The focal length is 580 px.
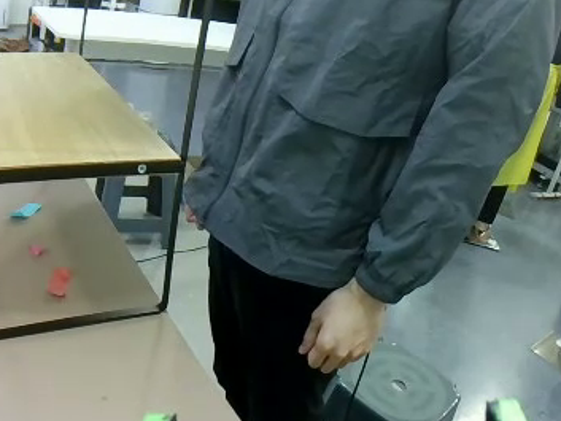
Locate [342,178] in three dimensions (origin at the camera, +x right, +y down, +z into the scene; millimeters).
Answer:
(71, -37, 652)

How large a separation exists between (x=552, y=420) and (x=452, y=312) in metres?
0.688

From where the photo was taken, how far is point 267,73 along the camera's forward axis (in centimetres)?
68.8

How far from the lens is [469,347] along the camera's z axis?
84.38 inches

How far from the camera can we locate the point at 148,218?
7.859 feet

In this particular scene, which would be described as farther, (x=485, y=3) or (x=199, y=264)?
(x=199, y=264)

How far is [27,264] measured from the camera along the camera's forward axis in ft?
1.881

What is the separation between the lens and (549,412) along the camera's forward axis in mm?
1856

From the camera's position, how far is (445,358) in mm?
2049

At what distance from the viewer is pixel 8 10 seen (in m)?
5.310

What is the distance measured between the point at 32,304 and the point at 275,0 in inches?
17.85

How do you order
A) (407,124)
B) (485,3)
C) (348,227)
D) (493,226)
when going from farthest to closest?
1. (493,226)
2. (348,227)
3. (407,124)
4. (485,3)

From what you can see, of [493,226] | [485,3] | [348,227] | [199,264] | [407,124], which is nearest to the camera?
[485,3]

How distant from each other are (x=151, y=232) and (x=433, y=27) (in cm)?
196.1

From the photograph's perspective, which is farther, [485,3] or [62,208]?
[62,208]

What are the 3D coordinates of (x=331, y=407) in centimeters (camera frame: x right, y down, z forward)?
(11.0, 43.3, 120.4)

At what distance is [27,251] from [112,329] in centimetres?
16.0

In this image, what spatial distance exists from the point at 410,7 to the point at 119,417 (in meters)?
0.475

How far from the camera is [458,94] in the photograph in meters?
0.535

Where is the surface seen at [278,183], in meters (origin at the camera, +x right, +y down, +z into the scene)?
(-0.002, -0.033, 0.688)

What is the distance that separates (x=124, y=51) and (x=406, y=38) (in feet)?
4.654

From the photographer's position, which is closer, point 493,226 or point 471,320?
point 471,320

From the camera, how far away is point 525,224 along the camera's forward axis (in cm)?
363.6
